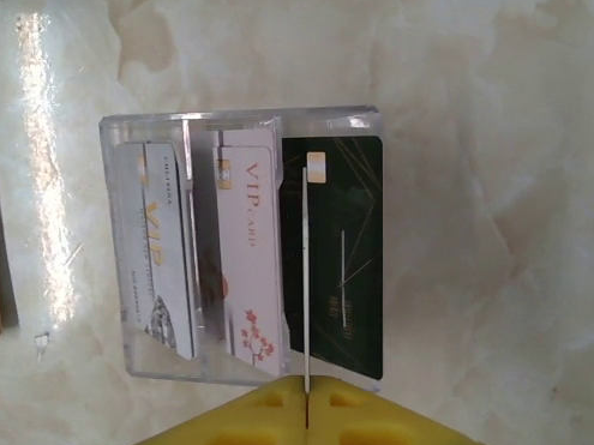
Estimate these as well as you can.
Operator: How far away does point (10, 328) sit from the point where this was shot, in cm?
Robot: Roughly 23.9 cm.
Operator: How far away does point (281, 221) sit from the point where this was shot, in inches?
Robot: That's 6.8 in.
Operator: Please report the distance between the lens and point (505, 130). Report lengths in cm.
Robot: Looks like 21.3 cm.
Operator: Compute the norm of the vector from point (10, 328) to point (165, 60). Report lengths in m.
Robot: I'd say 0.154 m.
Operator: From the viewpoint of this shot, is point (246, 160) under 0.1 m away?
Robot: no
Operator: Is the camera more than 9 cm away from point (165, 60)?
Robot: yes
